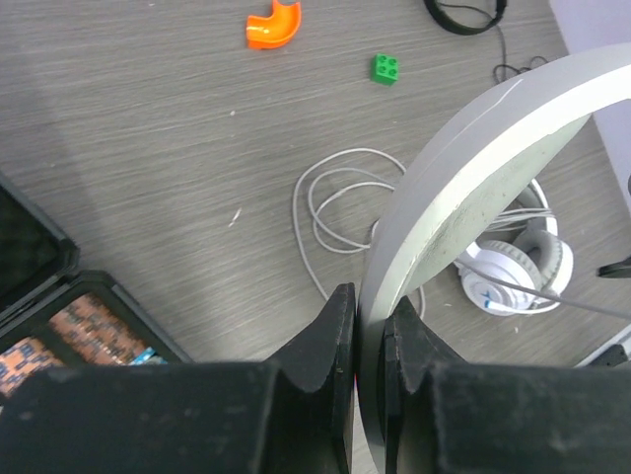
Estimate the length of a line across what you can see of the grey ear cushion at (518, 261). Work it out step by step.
Actual size ≈ 8.2 cm
Edge pixels: (488, 240), (543, 279)
Apparent size = √((543 − 488)² + (279 − 240)²) = 67 px
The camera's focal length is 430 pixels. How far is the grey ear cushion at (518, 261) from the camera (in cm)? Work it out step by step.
Depth = focal length × actual size / apparent size = 430 × 8.2 / 67 = 52.6 cm
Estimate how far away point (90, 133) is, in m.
0.427
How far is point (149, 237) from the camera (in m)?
0.436
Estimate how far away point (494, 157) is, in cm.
9.7
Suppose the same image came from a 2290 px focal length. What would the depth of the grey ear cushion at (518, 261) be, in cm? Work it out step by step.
Depth = focal length × actual size / apparent size = 2290 × 8.2 / 67 = 280.3 cm
